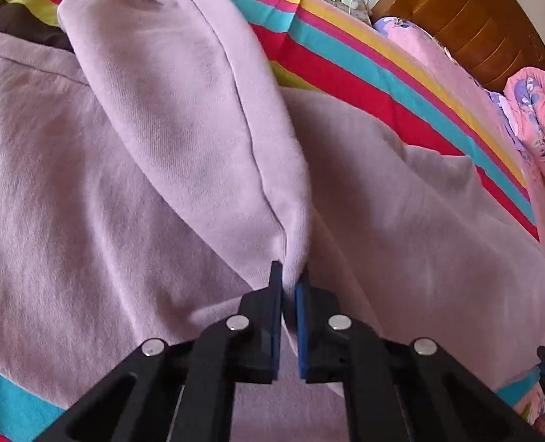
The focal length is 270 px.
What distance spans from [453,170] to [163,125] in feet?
0.897

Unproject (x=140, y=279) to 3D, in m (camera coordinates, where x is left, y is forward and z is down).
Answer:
(0.058, 0.109, 0.026)

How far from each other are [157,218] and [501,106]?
1.766m

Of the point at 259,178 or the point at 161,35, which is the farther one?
the point at 161,35

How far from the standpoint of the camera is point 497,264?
0.786 ft

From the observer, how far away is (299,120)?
163 millimetres

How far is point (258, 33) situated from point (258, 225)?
0.207 m

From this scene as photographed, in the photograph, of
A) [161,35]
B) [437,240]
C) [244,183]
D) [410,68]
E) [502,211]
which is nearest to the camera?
[244,183]

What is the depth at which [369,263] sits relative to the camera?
0.165 m

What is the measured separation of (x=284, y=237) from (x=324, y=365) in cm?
6.3

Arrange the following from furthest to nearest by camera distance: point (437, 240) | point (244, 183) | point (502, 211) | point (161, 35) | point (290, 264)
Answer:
point (502, 211) → point (437, 240) → point (161, 35) → point (244, 183) → point (290, 264)

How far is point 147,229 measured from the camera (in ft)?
0.389

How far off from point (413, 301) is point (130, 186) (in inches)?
7.51

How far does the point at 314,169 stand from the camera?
0.531 ft

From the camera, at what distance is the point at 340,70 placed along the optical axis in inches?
9.99

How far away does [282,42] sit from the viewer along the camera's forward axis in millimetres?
230

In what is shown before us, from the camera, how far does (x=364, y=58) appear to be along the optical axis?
29.0 cm

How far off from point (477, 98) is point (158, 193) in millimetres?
1402

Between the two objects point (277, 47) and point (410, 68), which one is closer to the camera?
point (277, 47)

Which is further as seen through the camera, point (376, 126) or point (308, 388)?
point (376, 126)

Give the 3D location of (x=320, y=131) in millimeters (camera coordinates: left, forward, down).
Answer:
(-30, 166, -57)

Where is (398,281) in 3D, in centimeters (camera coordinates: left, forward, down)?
(-8.5, 17.0, 4.3)

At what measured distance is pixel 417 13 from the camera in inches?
36.51
